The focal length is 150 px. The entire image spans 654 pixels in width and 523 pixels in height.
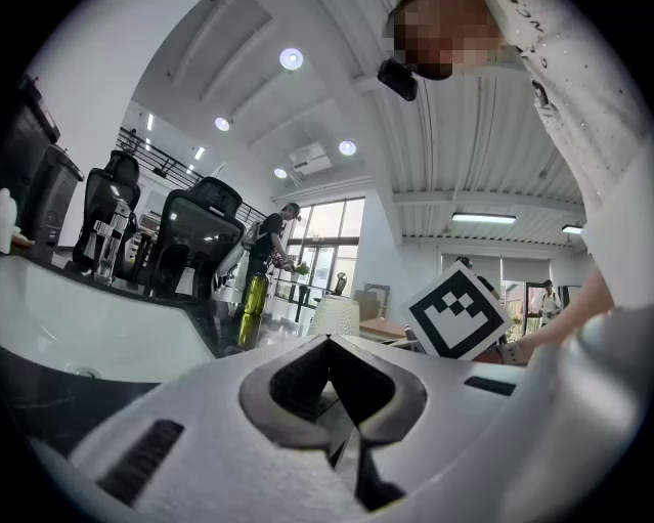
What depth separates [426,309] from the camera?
0.504ft

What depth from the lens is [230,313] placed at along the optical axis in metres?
0.420

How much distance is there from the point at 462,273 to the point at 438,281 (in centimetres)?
2.9

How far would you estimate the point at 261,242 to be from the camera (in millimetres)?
1564

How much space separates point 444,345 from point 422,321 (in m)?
0.035

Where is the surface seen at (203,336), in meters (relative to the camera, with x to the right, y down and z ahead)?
(-0.243, 0.147, 0.239)

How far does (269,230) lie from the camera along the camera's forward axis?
155.2cm

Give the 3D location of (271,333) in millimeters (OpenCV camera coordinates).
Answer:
(-149, 194, 385)

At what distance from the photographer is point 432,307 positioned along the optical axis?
150 millimetres

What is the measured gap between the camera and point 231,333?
30.5 centimetres

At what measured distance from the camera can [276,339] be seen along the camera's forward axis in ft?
1.152

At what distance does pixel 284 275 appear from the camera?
4869 millimetres

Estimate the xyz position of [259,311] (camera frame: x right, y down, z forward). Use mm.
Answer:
(-224, 167, 478)

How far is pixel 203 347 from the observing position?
21.1cm
